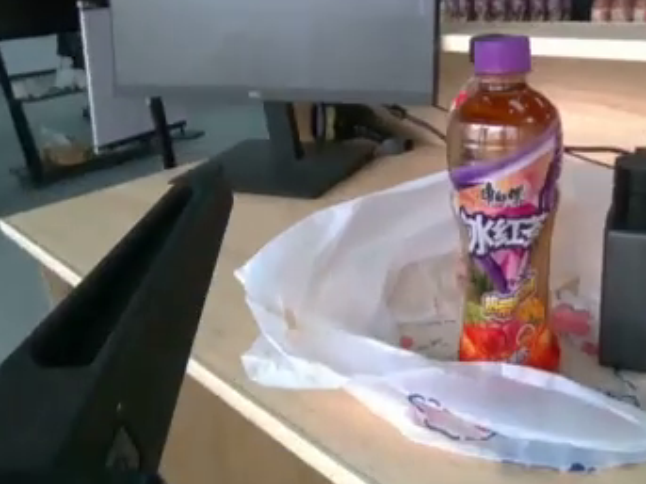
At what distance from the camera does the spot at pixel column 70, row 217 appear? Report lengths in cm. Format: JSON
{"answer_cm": 80.9}
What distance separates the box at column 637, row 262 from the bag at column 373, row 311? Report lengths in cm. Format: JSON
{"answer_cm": 20.6}
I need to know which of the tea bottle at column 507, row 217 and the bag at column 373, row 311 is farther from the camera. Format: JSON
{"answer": "bag"}
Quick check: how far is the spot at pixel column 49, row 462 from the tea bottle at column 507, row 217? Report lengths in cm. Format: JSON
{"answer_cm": 28.3}
